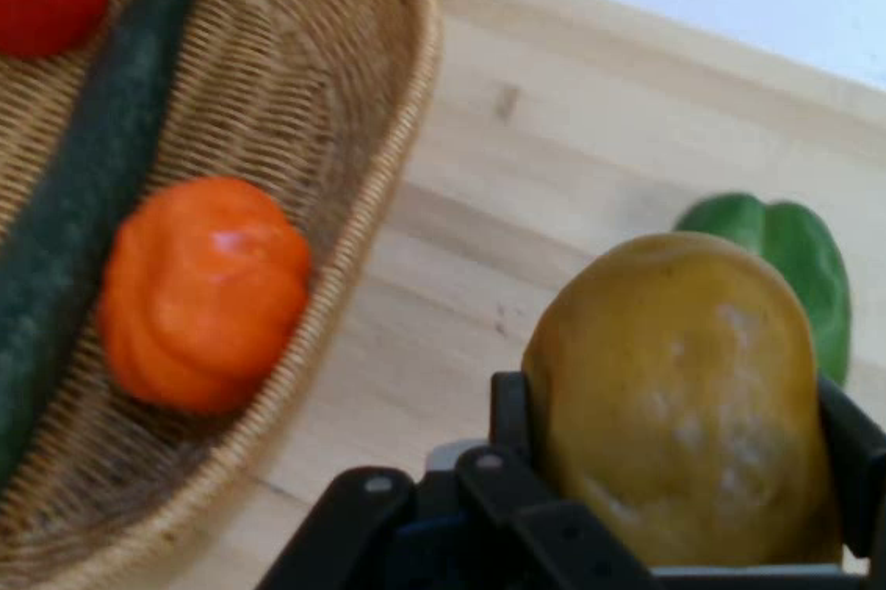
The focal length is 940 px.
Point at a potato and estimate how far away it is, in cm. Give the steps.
Pixel: (680, 398)
Endpoints: (534, 430), (816, 388)
Apparent size = √((816 - 534)² + (430 - 388)²) = 285 px
Actual size ≈ 4.8 cm
Distance = focal length · actual size / apparent size = 940 · 4.8 / 285 = 15.8 cm
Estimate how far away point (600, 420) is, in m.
0.153
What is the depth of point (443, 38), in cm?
45.5
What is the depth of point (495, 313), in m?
0.389
